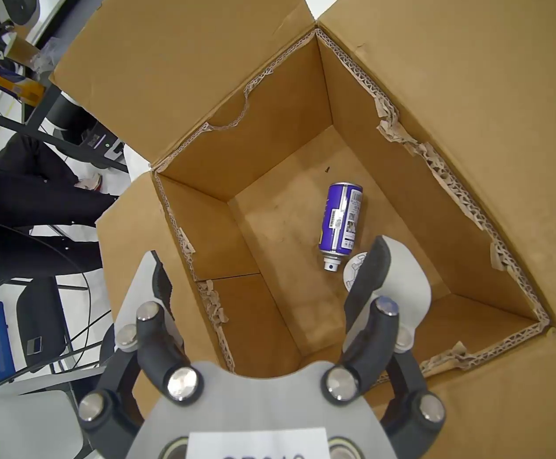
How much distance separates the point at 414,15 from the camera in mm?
149

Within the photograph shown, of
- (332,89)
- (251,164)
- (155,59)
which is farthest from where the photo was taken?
(251,164)

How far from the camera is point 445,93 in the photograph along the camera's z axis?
0.466ft

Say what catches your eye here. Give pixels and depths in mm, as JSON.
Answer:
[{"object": "purple spray can", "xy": [340, 216], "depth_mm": 274}, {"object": "open cardboard box", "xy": [172, 63], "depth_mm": 189}]

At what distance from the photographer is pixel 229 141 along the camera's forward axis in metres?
0.27

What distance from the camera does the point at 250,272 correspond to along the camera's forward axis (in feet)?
1.06

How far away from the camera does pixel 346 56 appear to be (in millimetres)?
180

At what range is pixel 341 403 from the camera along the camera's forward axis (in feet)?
0.19

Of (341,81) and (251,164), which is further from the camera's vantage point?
(251,164)

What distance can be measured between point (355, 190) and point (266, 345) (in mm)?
224

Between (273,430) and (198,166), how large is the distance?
285 millimetres

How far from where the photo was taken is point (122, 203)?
0.844ft

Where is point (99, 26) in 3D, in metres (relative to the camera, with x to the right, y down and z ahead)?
(-0.153, -0.175, 0.157)

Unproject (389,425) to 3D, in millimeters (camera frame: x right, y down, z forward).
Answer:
(36, 63, 66)

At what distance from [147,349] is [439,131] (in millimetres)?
204

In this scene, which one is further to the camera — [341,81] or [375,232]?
[375,232]

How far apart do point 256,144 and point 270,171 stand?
0.07m

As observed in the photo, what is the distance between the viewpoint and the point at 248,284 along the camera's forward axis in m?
0.30
